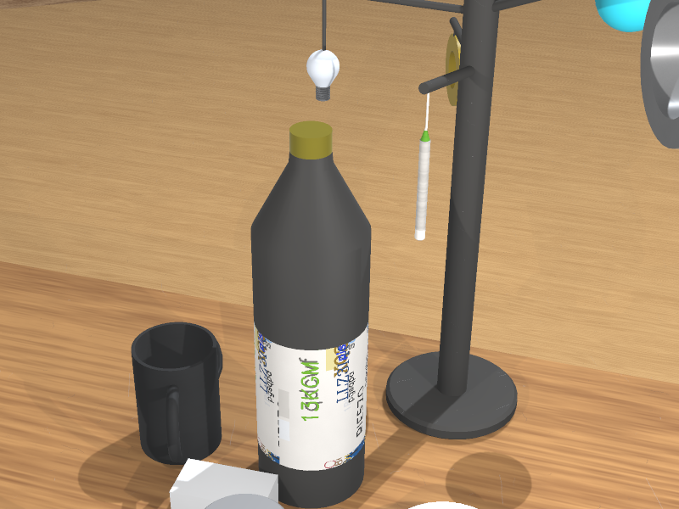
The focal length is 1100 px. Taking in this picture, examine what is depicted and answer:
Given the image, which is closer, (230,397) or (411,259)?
(230,397)

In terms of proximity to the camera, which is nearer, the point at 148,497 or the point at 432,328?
the point at 148,497

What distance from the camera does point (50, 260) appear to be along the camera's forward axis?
2462 mm

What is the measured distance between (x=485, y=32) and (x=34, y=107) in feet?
8.55

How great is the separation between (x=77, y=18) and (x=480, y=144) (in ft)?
10.85

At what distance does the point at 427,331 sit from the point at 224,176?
84.6cm

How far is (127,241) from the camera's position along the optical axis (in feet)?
8.33

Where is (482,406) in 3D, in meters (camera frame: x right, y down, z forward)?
(0.127, 0.135, 0.976)

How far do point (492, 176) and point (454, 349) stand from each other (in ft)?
6.35

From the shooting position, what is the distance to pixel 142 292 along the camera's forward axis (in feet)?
3.80

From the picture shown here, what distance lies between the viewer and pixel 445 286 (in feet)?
3.09

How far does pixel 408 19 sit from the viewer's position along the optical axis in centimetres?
394.7

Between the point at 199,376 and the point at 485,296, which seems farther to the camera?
the point at 485,296

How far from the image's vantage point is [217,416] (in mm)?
933

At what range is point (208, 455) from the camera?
0.94 meters

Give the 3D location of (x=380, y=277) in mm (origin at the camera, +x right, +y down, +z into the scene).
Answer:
(90, 51, 2412)

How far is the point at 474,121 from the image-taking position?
2.801ft
